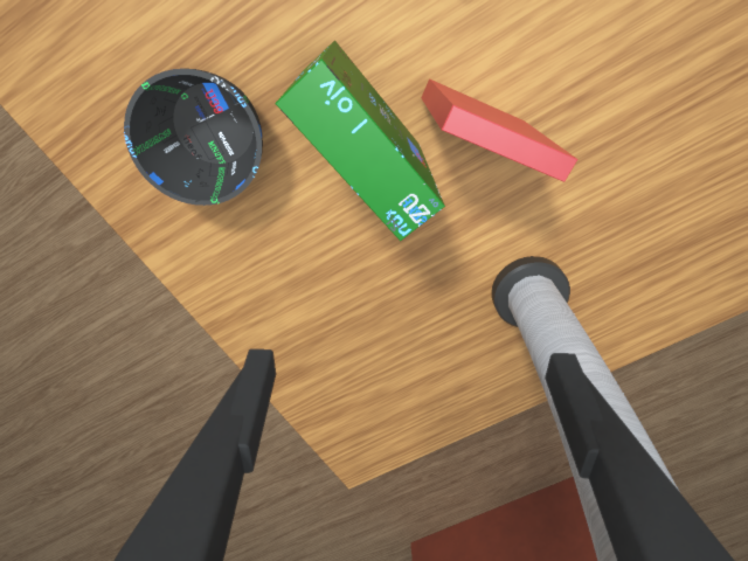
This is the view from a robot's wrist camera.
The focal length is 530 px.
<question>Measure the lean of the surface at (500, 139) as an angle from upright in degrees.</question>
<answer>90°.</answer>
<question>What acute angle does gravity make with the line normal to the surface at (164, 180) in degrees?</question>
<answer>81°.</answer>
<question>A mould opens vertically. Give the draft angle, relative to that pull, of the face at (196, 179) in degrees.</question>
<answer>13°.</answer>
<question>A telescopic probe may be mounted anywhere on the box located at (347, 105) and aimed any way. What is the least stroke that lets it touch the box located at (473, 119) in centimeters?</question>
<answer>3.0 centimetres.</answer>
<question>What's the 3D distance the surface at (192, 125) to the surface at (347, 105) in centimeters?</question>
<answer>25.7 centimetres.</answer>
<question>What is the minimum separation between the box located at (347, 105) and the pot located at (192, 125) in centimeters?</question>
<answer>4.6 centimetres.</answer>
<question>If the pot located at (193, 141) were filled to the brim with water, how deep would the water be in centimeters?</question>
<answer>7.3 centimetres.</answer>
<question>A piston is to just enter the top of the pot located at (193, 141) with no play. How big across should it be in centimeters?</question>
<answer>11.2 centimetres.</answer>
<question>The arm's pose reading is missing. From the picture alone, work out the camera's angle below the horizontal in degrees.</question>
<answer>62°.</answer>
